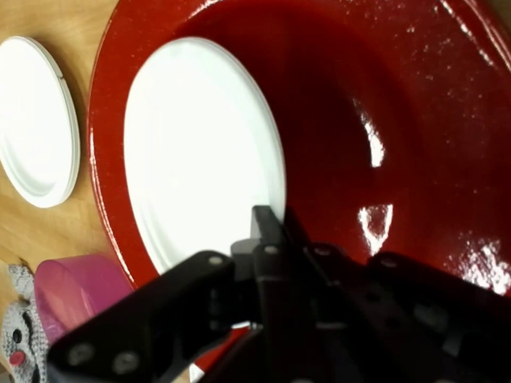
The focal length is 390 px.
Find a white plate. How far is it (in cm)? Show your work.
Pixel: (32, 117)
Edge pixels: (12, 36), (54, 205)
Size in pixels = √((54 - 12)² + (205 - 36)²) = 174 px
True size ≈ 14.7 cm
Depth = focal length × true size / size in pixels = 390 × 14.7 / 174 = 32.9 cm
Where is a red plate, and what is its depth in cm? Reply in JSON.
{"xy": [394, 80], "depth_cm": 15.5}
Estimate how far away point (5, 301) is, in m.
0.574
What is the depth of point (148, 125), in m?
0.235
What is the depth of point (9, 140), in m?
0.397
